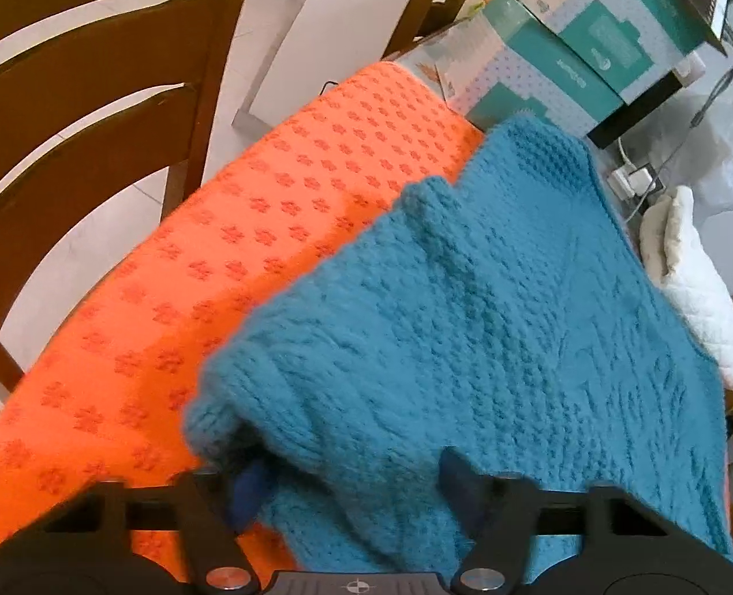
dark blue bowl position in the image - not visible
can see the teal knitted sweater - yes
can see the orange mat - yes
